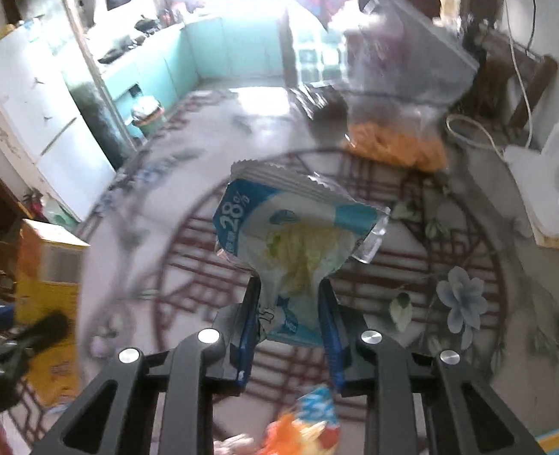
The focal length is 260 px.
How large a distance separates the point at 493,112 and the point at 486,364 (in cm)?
67.4

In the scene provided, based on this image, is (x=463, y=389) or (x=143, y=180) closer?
(x=463, y=389)

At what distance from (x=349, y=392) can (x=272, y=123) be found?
0.476 meters

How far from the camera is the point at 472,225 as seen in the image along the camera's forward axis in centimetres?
28.4

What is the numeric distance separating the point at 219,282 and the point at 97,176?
1837 mm

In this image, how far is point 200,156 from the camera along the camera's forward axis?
442mm

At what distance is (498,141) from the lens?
1.213ft

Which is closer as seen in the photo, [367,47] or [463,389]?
[463,389]

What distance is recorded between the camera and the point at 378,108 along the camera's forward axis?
339 millimetres

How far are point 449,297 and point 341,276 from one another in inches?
5.01

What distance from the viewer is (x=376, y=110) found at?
0.342m

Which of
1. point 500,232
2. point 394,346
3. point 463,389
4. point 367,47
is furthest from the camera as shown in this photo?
point 367,47

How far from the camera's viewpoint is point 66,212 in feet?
4.615

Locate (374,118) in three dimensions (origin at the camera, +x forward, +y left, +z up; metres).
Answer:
(0.354, -0.142, 0.163)

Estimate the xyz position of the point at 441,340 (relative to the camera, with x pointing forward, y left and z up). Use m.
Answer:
(0.215, -0.164, -0.117)

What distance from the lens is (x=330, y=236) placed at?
0.104 metres

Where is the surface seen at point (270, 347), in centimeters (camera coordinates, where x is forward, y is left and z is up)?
(24.4, 0.9, -11.9)

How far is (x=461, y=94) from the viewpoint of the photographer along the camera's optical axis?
0.288 meters

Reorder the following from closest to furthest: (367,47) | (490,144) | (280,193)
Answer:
(280,193), (367,47), (490,144)

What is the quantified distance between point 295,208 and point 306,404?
0.513ft

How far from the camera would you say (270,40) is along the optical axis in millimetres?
2003

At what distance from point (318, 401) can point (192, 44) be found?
117.26 inches

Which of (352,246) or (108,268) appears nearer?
(352,246)
